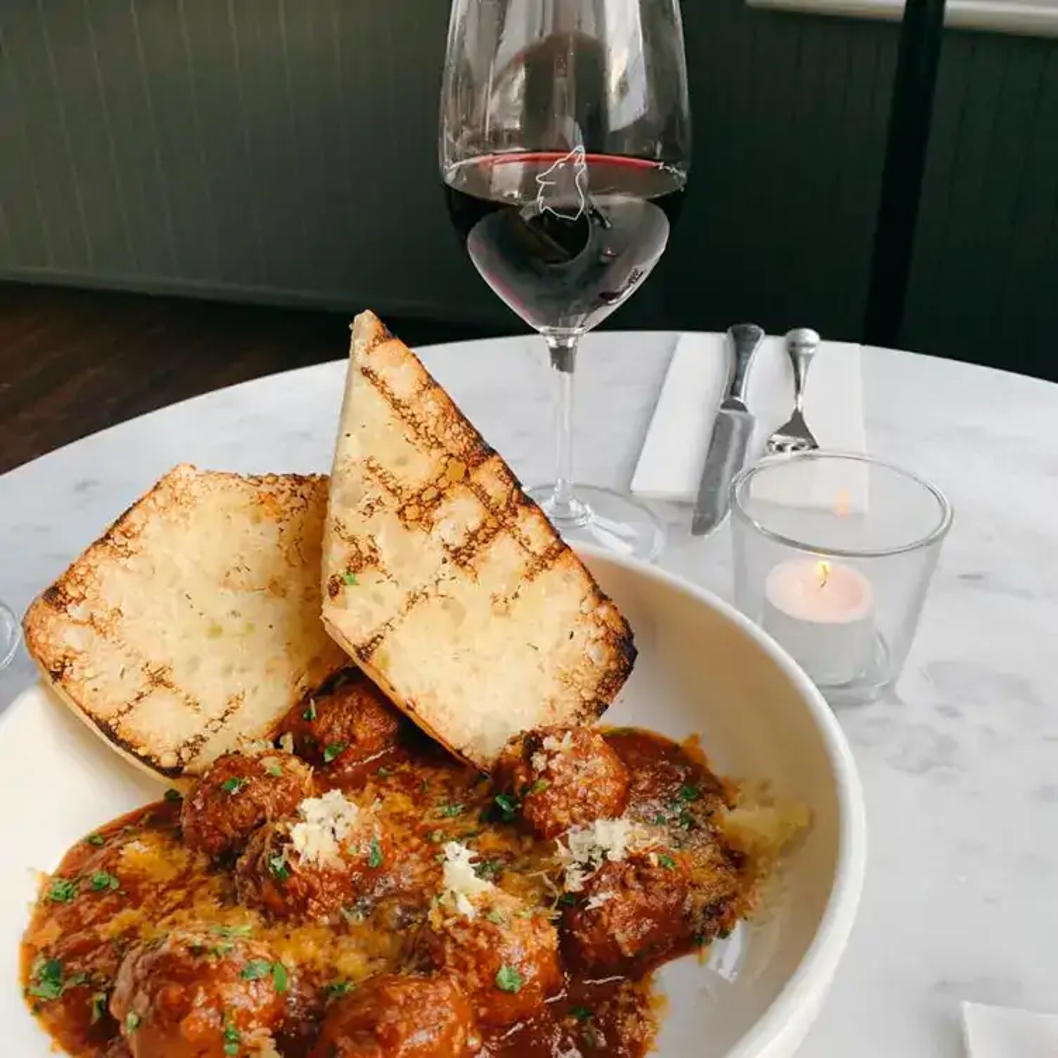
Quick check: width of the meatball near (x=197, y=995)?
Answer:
4.9 centimeters
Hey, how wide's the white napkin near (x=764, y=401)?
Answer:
9.3 centimeters
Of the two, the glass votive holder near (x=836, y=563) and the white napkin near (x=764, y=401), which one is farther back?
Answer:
The white napkin
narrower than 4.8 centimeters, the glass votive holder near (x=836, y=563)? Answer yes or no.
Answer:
No
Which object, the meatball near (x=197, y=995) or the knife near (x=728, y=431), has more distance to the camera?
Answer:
The knife
